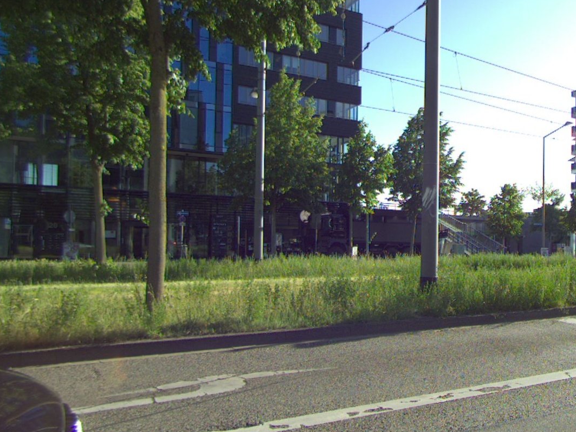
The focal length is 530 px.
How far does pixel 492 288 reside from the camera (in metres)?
9.20

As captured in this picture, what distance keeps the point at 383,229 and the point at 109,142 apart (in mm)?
24515

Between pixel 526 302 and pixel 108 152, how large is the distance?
13.4 metres

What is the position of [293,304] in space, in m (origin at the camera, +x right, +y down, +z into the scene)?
(0.10, 1.32, 8.32)

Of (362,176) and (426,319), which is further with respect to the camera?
(362,176)

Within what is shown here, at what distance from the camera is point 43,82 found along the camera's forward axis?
18316mm

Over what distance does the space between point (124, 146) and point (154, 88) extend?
35.8ft

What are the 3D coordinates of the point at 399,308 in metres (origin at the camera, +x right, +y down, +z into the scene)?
(1.83, 1.47, 8.63)

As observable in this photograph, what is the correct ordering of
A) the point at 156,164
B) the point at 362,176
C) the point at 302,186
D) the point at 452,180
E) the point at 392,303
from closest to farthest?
the point at 156,164 → the point at 392,303 → the point at 362,176 → the point at 302,186 → the point at 452,180

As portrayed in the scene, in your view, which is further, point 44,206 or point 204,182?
point 204,182

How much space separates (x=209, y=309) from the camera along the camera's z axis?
801cm

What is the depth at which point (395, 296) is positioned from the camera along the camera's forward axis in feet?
29.2

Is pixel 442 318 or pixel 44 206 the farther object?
pixel 44 206

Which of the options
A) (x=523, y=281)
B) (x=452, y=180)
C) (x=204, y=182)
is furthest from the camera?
(x=204, y=182)

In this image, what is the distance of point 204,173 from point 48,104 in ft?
110

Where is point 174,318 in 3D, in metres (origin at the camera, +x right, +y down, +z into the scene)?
(-1.50, 1.35, 7.64)

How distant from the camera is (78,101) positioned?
16708 millimetres

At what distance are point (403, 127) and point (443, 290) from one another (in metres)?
28.7

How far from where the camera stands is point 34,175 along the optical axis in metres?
41.3

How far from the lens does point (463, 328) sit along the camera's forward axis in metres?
8.04

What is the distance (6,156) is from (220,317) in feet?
125

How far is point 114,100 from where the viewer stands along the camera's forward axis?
58.4ft

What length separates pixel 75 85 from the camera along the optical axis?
17.3 metres
